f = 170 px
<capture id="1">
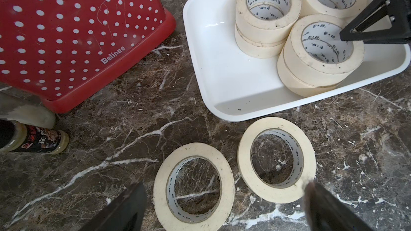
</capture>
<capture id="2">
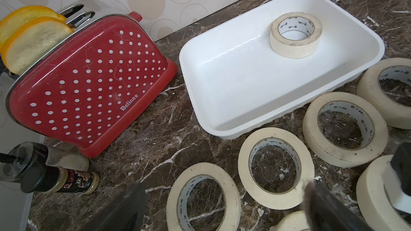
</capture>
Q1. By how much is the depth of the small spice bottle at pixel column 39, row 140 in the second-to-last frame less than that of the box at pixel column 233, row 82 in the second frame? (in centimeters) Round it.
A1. 15

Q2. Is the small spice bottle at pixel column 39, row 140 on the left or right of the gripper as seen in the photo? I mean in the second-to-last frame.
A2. left

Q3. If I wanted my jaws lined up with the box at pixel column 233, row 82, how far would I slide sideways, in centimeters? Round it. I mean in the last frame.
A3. right 2

